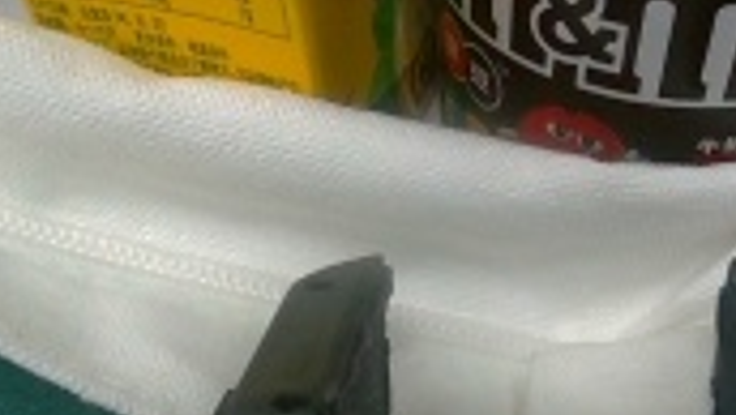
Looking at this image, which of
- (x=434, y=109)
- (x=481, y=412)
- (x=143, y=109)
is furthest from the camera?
(x=434, y=109)

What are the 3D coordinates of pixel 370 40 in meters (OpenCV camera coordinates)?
(0.001, -0.022, 0.130)

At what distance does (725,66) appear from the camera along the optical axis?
0.104 meters

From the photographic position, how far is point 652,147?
0.115 meters

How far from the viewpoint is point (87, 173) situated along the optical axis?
0.411ft

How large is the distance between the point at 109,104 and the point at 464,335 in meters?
0.052

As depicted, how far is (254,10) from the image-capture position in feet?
0.380

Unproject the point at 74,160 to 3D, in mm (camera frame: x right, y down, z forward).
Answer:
(-37, -6, 125)

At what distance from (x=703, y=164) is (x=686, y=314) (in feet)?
0.069

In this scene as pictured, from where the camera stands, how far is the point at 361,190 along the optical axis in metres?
0.117

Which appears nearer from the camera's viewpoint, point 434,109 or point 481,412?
point 481,412

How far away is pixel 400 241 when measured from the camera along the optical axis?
0.370 feet

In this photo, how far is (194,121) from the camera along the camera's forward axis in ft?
0.388

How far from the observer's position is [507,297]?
0.372 feet

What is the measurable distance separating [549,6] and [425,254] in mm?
32

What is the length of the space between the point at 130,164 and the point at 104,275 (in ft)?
0.050

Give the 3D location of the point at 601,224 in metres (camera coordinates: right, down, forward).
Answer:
(0.030, 0.002, 0.117)

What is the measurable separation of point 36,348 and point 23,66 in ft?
0.115

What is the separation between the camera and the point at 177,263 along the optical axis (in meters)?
0.125

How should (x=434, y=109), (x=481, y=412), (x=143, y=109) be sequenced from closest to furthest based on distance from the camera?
(x=481, y=412)
(x=143, y=109)
(x=434, y=109)

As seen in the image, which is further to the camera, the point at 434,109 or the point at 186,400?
the point at 434,109
